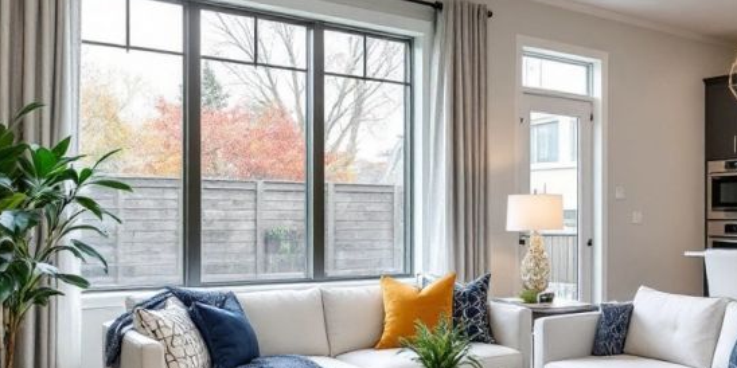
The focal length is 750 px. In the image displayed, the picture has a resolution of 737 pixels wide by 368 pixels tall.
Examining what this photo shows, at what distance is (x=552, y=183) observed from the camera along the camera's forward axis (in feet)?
20.1

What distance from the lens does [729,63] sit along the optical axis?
737 centimetres

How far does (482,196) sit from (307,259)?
4.41ft

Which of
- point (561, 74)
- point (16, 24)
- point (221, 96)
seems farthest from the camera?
point (561, 74)

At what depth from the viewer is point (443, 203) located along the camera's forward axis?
5.27 metres

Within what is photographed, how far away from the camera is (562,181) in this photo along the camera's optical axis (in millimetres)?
6196

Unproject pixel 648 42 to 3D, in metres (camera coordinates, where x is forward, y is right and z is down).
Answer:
(6.71, 2.58, -1.31)

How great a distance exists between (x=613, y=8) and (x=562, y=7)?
53 cm

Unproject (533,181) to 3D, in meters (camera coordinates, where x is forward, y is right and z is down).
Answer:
(6.01, 1.35, -0.02)

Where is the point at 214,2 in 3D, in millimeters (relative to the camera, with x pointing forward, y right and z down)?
(4799, -914, -1102)

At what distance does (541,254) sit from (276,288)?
1.71 meters

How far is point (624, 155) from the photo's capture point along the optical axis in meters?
6.46

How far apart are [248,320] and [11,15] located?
1.94 m

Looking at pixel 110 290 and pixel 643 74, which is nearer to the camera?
pixel 110 290

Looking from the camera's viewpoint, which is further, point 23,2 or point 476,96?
point 476,96

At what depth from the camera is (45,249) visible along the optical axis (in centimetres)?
394

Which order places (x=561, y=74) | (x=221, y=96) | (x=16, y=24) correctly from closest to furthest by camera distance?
1. (x=16, y=24)
2. (x=221, y=96)
3. (x=561, y=74)

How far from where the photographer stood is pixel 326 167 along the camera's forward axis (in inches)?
203

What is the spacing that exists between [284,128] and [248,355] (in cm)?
179

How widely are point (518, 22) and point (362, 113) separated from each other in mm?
1549

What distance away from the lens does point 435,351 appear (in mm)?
2671

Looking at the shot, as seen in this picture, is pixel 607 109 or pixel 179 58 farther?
pixel 607 109

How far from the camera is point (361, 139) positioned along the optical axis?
17.4 ft
